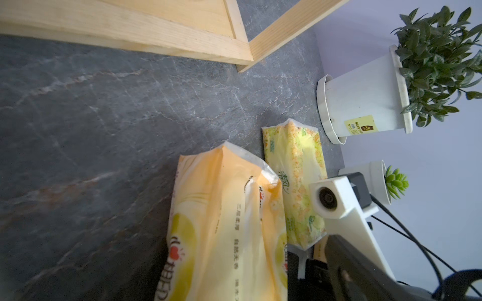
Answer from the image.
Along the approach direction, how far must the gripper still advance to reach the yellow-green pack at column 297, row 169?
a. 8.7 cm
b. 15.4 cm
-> a. 8.7 cm
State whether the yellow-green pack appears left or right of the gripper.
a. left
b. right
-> b. right
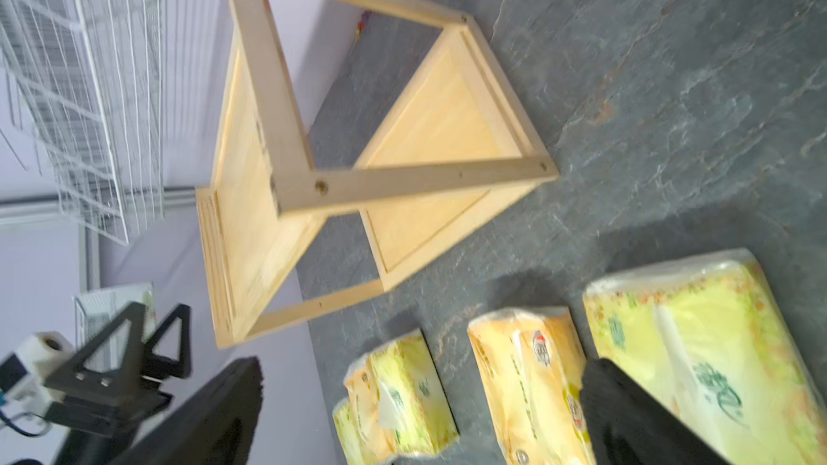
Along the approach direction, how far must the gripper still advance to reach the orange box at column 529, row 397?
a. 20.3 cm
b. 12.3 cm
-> b. 12.3 cm
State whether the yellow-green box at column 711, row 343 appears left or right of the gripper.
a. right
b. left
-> a. right
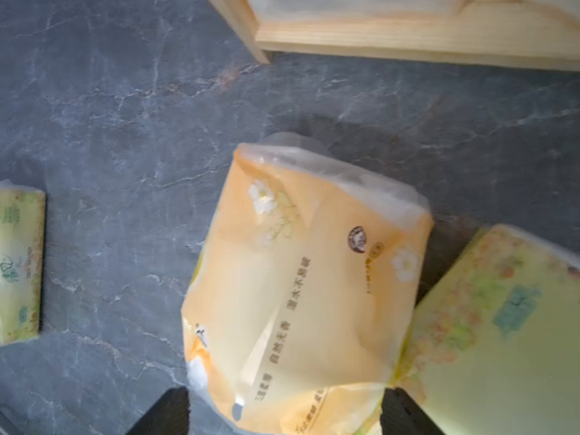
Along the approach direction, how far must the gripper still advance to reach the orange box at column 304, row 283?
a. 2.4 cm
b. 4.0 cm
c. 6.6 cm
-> b. 4.0 cm
